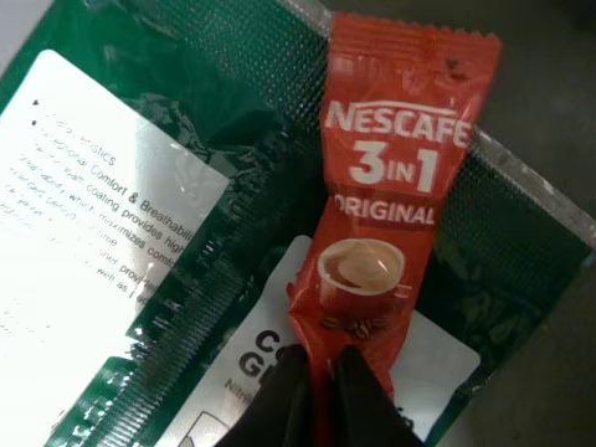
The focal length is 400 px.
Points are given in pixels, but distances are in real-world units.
Find the distance between the spot at pixel <34, 419> and the spot at pixel <214, 168>. Answer: A straight line from the spot at pixel <34, 419> to the spot at pixel <214, 168> would be 7.7 centimeters long.
Estimate how far from the lens the spot at pixel <214, 168> is. Answer: The z-distance from the camera to the spot at pixel <214, 168> is 9.7 centimeters.
Give the 3D distance separating the spot at pixel <391, 276> and the spot at pixel <97, 217>. Answer: The 3D distance between the spot at pixel <391, 276> and the spot at pixel <97, 217> comes to 7.0 centimeters.
Along the viewing direction, how far away is the spot at pixel <71, 102>? Answer: The photo places the spot at pixel <71, 102> at a depth of 9.5 centimeters.
Judge whether the spot at pixel <34, 419> lies more than 6 centimeters away from the camera. Reply YES or NO. Answer: YES.
